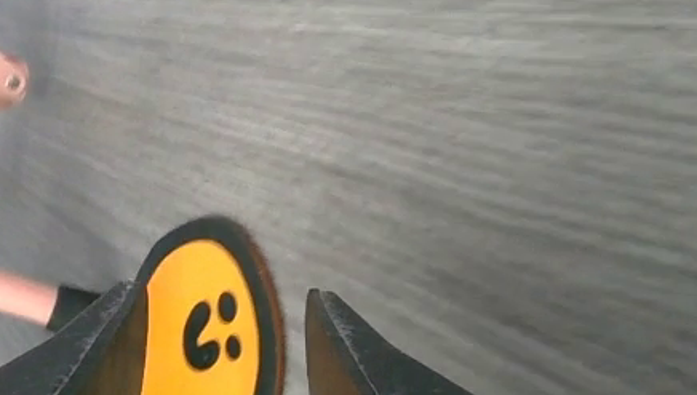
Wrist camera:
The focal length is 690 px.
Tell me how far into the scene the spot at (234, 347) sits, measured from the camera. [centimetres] about 19.9 cm
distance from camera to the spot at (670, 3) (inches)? about 5.4 in
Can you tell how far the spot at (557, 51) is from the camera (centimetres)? about 14.9 cm
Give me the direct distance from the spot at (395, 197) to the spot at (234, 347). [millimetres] about 69 mm
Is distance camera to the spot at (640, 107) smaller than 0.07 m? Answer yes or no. no
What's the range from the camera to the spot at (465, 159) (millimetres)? about 160 mm
